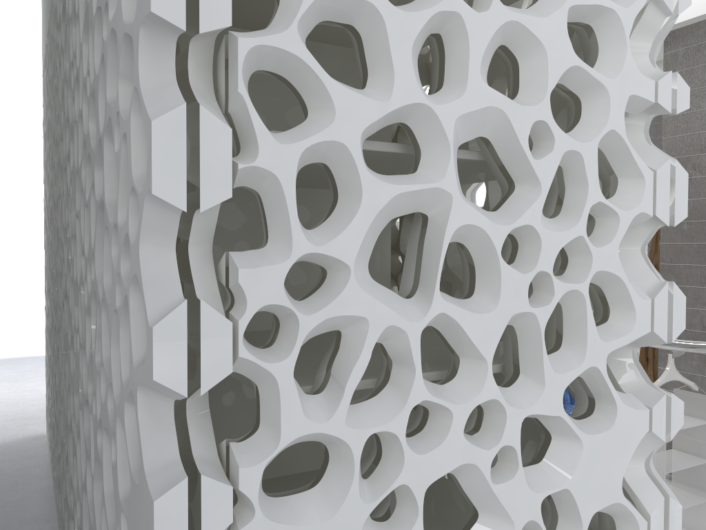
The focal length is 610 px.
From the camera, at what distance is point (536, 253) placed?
1262 millimetres

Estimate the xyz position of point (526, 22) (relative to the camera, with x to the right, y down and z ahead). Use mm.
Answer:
(346, -484, 1222)

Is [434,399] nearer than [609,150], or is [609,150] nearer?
[434,399]

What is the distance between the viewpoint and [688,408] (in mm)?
3105

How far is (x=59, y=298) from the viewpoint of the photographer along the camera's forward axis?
323cm

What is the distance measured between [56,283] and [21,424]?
2875mm

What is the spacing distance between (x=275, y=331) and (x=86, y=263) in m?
0.96

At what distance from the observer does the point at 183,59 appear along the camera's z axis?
1.12 meters

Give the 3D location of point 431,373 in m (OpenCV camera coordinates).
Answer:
(0.17, 0.23, 1.32)

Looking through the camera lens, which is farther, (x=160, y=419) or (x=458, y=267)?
(x=458, y=267)

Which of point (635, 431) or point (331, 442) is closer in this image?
point (331, 442)

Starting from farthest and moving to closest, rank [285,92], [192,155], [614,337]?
[285,92] → [614,337] → [192,155]

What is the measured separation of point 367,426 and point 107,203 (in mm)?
782

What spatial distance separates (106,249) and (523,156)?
0.95 m

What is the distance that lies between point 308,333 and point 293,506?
298 mm

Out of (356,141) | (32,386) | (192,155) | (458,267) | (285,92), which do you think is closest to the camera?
(192,155)

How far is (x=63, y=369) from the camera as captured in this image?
2.98 metres

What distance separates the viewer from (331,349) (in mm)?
1135

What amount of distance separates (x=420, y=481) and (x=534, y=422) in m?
0.77

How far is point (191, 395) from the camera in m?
1.01

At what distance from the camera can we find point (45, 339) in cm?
516

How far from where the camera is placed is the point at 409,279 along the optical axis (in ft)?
3.97

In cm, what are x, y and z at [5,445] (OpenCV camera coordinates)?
(-285, 148, 502)
